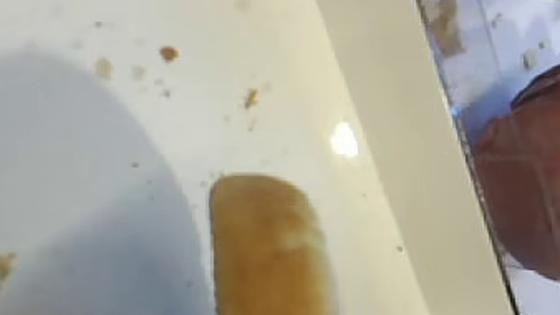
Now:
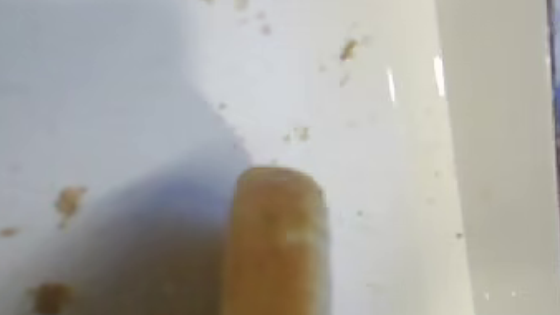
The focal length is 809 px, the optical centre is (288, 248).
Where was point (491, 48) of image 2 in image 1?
[387, 76]
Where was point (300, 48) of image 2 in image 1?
[202, 104]
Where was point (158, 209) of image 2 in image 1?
[87, 263]
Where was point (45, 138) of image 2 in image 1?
out of view
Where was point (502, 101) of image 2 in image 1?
[408, 121]
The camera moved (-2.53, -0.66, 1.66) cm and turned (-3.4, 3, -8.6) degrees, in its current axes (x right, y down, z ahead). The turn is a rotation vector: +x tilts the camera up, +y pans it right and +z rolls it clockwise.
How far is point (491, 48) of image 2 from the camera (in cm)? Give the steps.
Match in image 1: (387, 76)
Lens distortion: small
Corrected for the turn = (387, 76) rotated by (3.4, -3, 8.6) degrees = (374, 40)
Parallax in x = 374 - 491 = -117 px
Pixels from centre = 374 - 288 = 86 px
Depth = (focal length × move right - pixels from centre × move ahead) / parallax = (809 × (-2.53) - 86 × 1.66) / (-117) = (-2046.77 - 142.76) / (-117) = -2189.53 / (-117) = 18.7 cm
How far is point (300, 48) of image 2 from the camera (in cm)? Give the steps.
Match in image 1: (202, 104)
Lens distortion: small
Corrected for the turn = (202, 104) rotated by (3.4, -3, 8.6) degrees = (184, 38)
Parallax in x = 184 - 300 = -116 px
Pixels from centre = 184 - 288 = -104 px
Depth = (focal length × move right - pixels from centre × move ahead) / parallax = (809 × (-2.53) - (-104) × 1.66) / (-116) = (-2046.77 - (-172.64)) / (-116) = -1874.13 / (-116) = 16.2 cm
